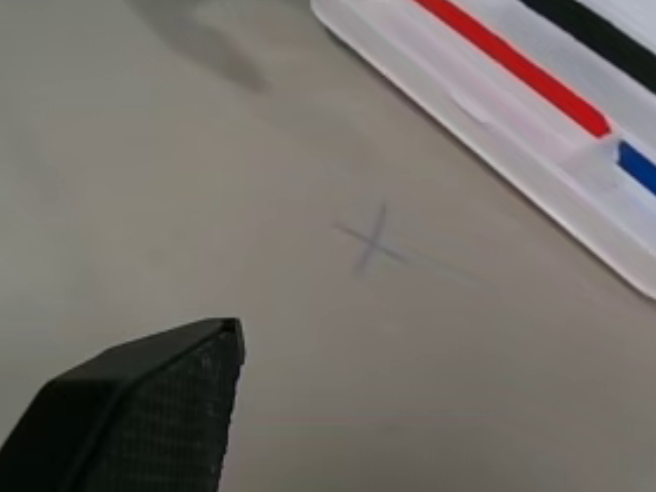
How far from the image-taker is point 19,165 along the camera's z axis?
312 mm

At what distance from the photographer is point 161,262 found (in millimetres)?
283

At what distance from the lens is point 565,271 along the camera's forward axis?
0.281 metres

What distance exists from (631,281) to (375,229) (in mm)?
82

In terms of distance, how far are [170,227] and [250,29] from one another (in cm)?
11.4

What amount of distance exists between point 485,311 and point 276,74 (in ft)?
0.446

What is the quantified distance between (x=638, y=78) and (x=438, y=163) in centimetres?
9.3

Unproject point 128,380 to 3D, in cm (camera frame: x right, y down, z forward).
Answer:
(-1.6, 1.1, 7.9)

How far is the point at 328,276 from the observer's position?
0.918 ft

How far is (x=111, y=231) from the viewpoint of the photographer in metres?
0.292

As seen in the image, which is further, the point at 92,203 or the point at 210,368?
the point at 92,203

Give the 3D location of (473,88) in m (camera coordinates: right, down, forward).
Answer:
(0.055, -0.059, 0.346)

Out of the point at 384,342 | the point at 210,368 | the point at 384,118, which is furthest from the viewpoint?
the point at 384,118

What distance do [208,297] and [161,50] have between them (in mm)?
127

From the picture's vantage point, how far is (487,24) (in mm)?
355

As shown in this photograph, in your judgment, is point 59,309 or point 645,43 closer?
point 59,309

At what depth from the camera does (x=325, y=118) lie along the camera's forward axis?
336 mm

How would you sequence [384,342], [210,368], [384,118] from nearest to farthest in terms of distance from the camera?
1. [210,368]
2. [384,342]
3. [384,118]

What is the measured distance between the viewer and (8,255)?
0.929 ft

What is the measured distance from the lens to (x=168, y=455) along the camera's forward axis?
8.2cm

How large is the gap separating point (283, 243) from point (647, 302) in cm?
11.2

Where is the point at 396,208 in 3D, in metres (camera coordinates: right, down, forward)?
(0.023, -0.012, 0.302)
